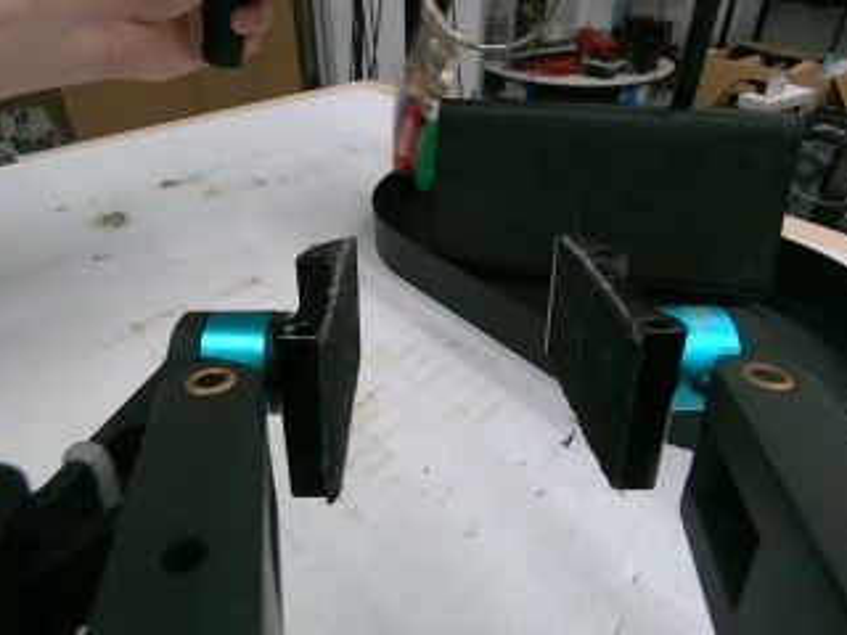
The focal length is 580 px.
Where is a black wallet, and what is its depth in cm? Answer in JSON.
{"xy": [655, 181], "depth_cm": 30.1}
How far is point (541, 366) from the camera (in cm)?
27.1
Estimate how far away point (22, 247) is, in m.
0.382
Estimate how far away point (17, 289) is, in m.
0.340
